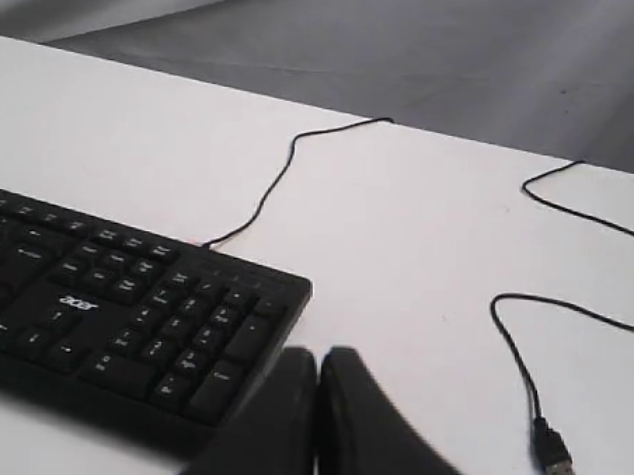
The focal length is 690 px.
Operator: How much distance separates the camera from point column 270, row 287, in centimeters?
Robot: Approx. 41.7cm
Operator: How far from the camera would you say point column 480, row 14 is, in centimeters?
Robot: Approx. 112.0cm
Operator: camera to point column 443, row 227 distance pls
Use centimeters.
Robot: Approx. 54.0cm
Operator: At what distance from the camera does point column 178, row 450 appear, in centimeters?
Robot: Approx. 33.0cm
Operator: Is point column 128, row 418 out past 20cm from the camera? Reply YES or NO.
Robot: YES
